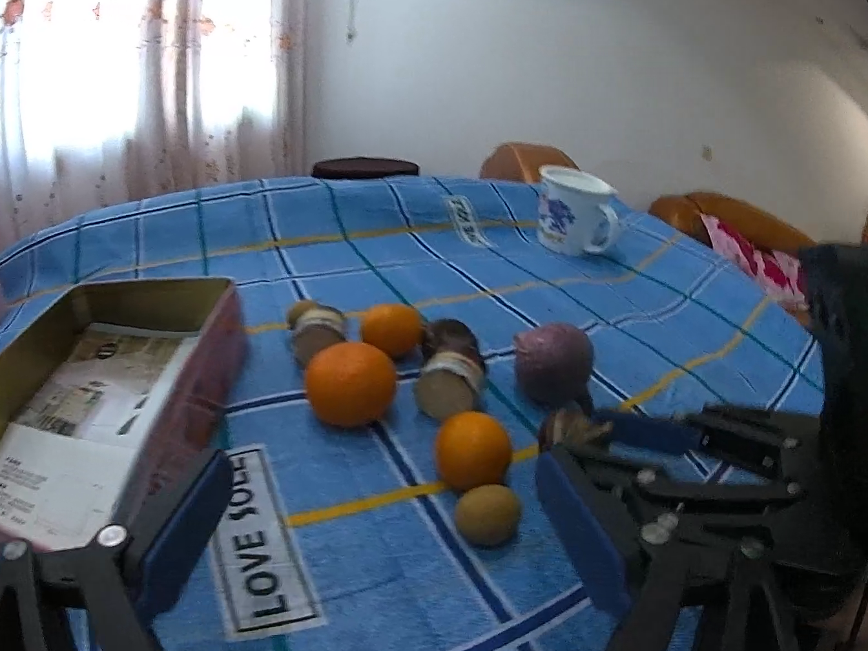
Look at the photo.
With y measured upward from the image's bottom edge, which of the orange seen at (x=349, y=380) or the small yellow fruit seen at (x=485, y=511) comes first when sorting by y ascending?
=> the small yellow fruit
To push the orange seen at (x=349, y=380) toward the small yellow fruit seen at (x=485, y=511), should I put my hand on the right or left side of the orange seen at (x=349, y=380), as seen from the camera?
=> left
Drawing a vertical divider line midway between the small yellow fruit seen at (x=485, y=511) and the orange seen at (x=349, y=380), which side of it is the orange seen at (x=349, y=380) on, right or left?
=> left
